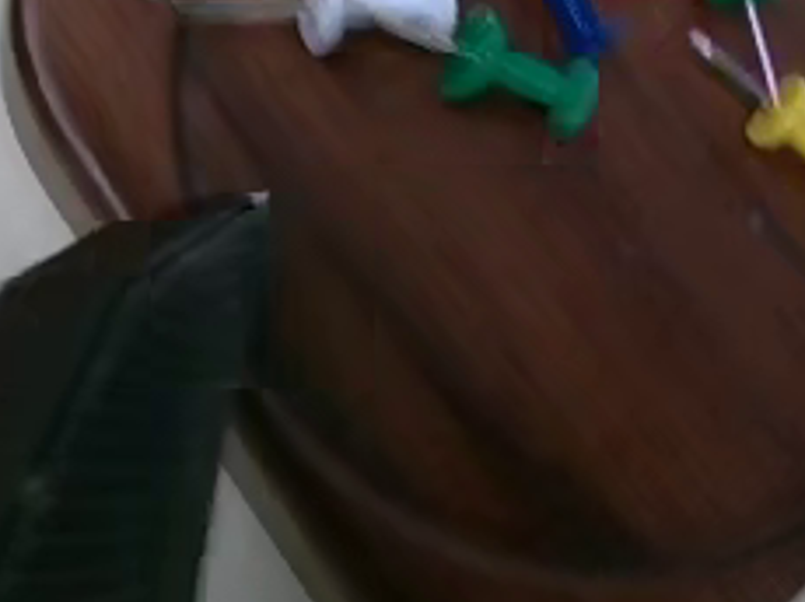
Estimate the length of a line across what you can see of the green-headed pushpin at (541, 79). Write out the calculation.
True size ≈ 1.5 cm
Edges: (457, 51), (597, 98)
Apparent size = √((597 - 457)² + (98 - 51)²) = 148 px
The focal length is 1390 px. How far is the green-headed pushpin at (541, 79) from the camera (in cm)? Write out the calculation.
Distance from the camera = focal length × true size / apparent size = 1390 × 1.5 / 148 = 14.1 cm
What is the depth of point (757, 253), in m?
0.142
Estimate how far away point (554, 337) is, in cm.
12.8
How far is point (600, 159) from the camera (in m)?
0.137
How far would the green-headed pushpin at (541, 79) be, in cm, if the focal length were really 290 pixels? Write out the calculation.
Distance from the camera = focal length × true size / apparent size = 290 × 1.5 / 148 = 2.9 cm
